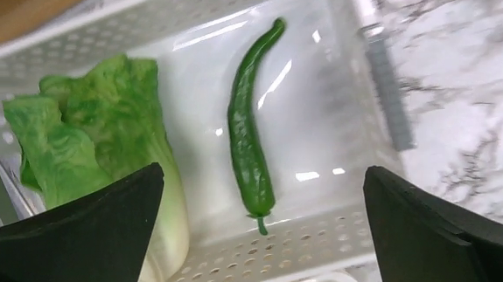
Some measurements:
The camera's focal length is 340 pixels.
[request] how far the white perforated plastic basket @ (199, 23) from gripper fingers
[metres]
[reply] 0.183 m.
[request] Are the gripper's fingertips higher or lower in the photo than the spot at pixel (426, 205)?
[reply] Higher.
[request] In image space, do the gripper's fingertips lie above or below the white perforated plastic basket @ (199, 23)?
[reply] Below.
